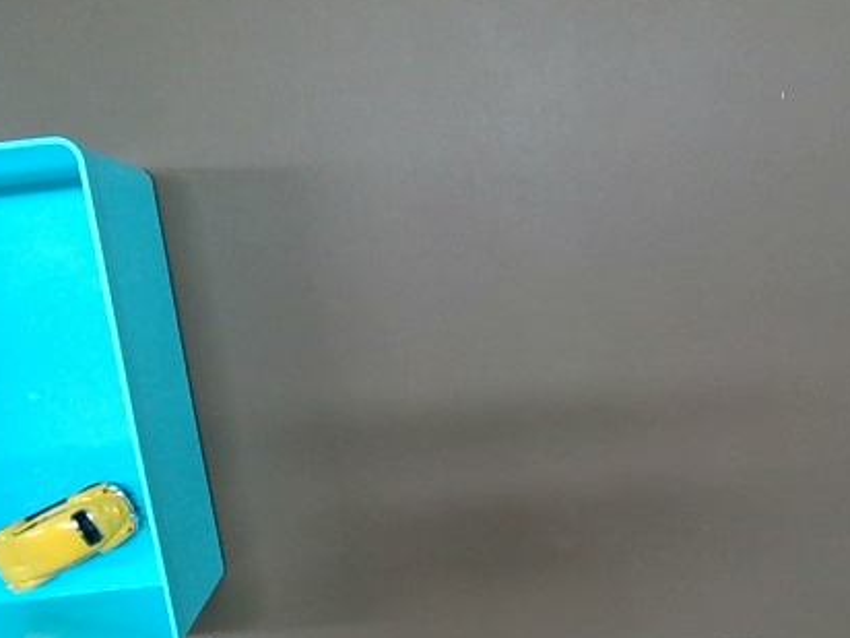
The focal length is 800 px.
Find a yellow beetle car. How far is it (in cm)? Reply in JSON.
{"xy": [89, 523], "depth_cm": 55.0}
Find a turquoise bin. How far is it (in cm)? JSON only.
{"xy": [29, 378], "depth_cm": 56.0}
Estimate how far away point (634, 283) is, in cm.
55.8
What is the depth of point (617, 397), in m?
0.572
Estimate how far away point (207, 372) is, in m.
0.562
